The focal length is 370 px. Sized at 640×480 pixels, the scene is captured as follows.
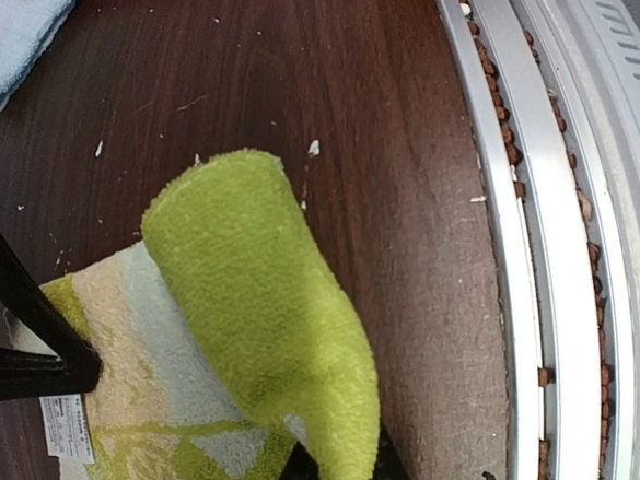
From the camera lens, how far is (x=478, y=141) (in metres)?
0.140

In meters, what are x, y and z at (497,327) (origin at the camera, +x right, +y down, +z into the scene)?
(0.065, 0.032, 0.123)

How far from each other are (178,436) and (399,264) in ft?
0.339

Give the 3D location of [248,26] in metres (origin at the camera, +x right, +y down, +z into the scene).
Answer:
(-0.039, -0.113, 0.171)

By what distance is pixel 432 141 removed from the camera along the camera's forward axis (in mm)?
142

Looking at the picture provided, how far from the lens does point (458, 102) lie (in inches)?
5.71

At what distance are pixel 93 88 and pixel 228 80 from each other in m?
0.094

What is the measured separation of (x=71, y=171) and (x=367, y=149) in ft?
0.513

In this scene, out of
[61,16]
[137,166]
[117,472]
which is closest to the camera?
[117,472]

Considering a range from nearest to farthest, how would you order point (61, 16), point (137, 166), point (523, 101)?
point (523, 101)
point (137, 166)
point (61, 16)

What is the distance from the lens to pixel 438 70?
0.150 meters

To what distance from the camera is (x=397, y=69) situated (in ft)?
0.501

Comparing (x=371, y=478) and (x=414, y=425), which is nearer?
(x=371, y=478)

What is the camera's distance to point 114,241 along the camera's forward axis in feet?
0.503

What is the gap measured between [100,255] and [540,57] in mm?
234

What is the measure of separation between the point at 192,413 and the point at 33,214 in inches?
5.94

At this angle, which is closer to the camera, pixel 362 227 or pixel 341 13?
pixel 362 227

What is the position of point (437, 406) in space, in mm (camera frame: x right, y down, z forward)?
(42, 60, 119)

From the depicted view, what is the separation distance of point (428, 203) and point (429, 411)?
3.08 inches

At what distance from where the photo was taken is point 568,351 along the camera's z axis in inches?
4.53

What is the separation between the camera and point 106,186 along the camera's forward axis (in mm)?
161

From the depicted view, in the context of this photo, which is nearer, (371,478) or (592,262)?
(371,478)

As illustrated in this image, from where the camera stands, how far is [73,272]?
154 millimetres
